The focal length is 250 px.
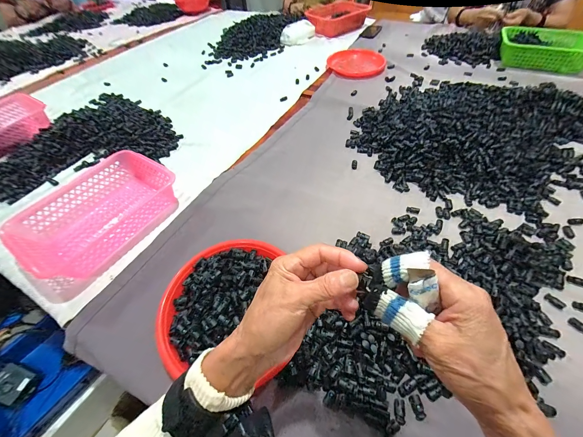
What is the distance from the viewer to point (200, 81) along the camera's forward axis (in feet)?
3.402

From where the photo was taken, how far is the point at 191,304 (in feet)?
1.443

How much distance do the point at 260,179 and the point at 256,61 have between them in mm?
775

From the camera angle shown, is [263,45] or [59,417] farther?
[263,45]

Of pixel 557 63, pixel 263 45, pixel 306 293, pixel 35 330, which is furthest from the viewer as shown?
pixel 263 45

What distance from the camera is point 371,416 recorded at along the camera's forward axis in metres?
0.350

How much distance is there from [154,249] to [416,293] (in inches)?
21.02

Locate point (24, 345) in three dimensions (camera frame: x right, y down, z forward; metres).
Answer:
(-0.757, 0.361, 0.707)

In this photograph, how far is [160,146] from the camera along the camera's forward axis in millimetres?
758

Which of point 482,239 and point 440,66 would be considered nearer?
point 482,239

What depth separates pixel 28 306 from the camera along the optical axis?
766mm

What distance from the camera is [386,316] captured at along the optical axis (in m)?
0.187

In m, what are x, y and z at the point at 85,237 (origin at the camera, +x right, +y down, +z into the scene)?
(-0.484, 0.045, 0.583)

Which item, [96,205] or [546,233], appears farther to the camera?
[96,205]

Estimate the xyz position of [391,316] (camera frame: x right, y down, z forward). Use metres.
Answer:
(0.073, 0.072, 0.184)

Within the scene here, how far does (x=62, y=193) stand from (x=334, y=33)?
4.511ft

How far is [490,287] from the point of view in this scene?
436 mm

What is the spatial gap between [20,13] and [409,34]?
93.86 inches

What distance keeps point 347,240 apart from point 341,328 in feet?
0.598

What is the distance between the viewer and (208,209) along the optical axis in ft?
1.941

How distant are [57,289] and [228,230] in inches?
13.93

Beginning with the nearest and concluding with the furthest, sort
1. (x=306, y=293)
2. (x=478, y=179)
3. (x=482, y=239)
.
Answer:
(x=306, y=293)
(x=482, y=239)
(x=478, y=179)

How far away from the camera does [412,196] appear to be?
60.2 centimetres
